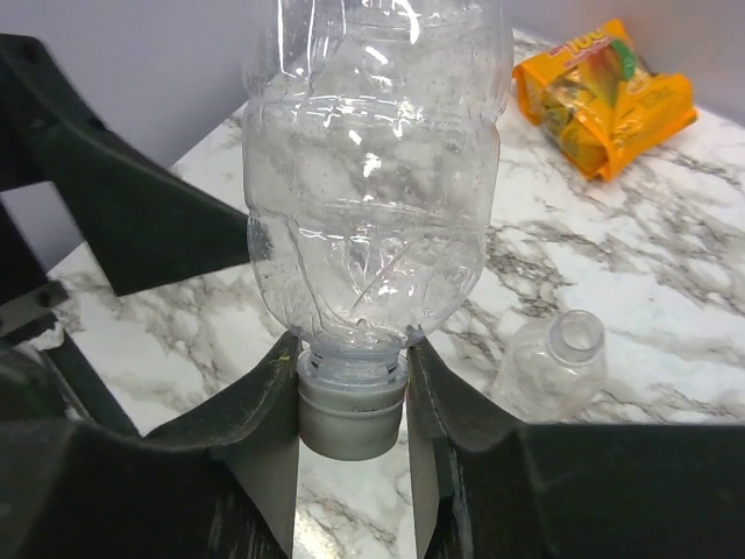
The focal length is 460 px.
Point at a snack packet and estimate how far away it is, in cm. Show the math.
Position in the image: (605, 99)
Opposite edges: (567, 43), (643, 152)
Size in pixels = √((643 − 567)² + (152 − 43)²) = 133 px
Actual size ≈ 15.1 cm
Depth = focal length × actual size / size in pixels = 460 × 15.1 / 133 = 52.2 cm
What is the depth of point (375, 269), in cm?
9.4
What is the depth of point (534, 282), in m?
0.481
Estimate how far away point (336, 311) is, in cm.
9.9
